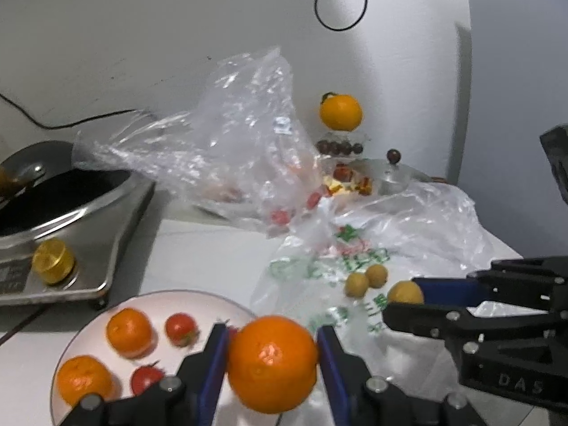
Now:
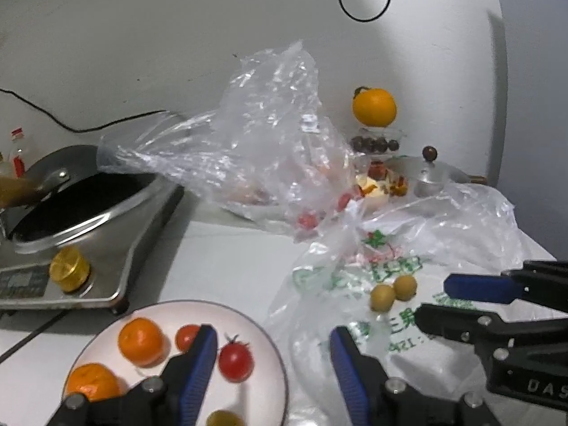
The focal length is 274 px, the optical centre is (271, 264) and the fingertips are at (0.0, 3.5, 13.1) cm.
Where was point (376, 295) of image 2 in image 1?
[351, 282]
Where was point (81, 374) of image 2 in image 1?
[73, 367]
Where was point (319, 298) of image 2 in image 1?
[298, 287]
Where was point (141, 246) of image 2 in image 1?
[123, 240]
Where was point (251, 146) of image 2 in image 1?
[227, 146]
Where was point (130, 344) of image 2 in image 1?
[120, 336]
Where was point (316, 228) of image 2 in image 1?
[288, 224]
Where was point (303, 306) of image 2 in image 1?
[284, 294]
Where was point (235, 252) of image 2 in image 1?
[209, 247]
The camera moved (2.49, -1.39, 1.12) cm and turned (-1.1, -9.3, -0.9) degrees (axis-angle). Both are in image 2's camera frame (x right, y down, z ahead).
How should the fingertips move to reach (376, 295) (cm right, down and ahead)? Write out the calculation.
In image 1: (351, 282)
Lens distortion: too large to triangulate
Depth ≈ 24.0 cm
Right of the camera ≈ 9.8 cm
Down from the camera ≈ 2.9 cm
From the fingertips = (right, down, depth) - fingertips = (9.8, 2.9, 24.0) - (0.0, 3.5, 13.1) = (9.8, -0.6, 10.9) cm
Would the fingertips close on that exact spot? no
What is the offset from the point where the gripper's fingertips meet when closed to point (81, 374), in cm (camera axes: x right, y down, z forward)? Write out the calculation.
In image 1: (73, 367)
Lens distortion: noticeable, but triangulation still works here
Corrected for the turn = (73, 367) rotated by (1.1, 9.3, 0.9) degrees = (134, 349)
Shift in x = 134 - 81 = 53 px
Pixels from centre = 134 - 271 = -137 px
Depth = (focal length * move right - pixels from centre * move ahead) / shift = (274 * 2.49 - (-137) * 1.12) / 53 = (682.26 - (-153.44)) / 53 = 835.7 / 53 = 15.8 cm
Right of the camera ≈ -14.3 cm
Down from the camera ≈ 8.4 cm
From the fingertips = (right, down, depth) - fingertips = (-14.3, 8.4, 15.8) - (0.0, 3.5, 13.1) = (-14.3, 4.9, 2.7) cm
Would the fingertips close on that exact spot? no
